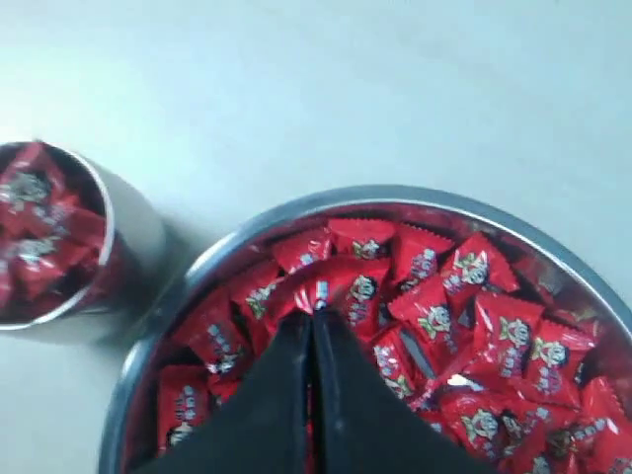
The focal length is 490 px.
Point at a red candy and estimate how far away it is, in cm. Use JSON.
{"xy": [362, 237], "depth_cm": 21.4}
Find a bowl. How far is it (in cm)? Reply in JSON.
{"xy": [455, 216], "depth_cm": 21.1}
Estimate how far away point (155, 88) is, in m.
0.261
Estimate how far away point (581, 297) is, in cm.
20.6
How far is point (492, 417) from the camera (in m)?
0.203
